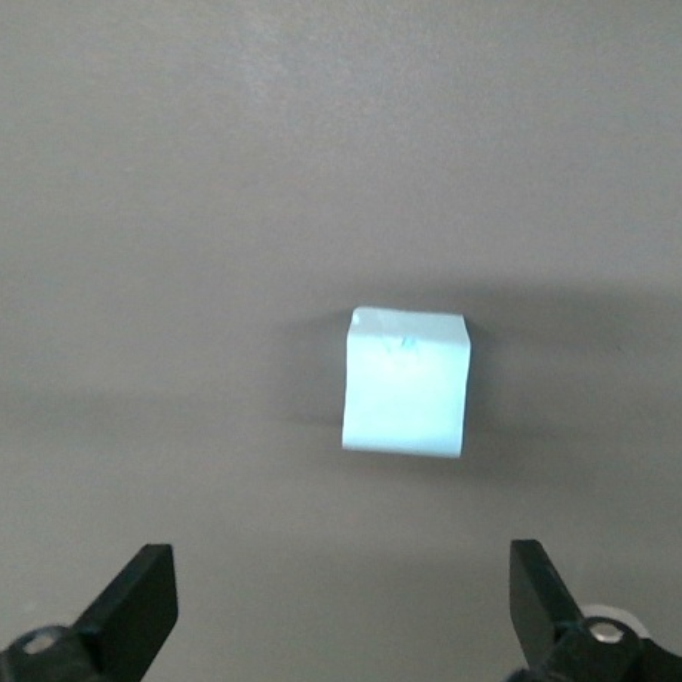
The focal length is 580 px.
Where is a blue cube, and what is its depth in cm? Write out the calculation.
Pixel: (408, 383)
Endpoints: (345, 377), (465, 387)
Size in pixels = √((465 - 345)² + (387 - 377)²) = 120 px
Real size ≈ 5.6 cm
Depth = focal length · real size / size in pixels = 580 · 5.6 / 120 = 27.1 cm
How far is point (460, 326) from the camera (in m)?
0.299
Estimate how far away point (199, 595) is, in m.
0.390
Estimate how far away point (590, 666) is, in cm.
9.6
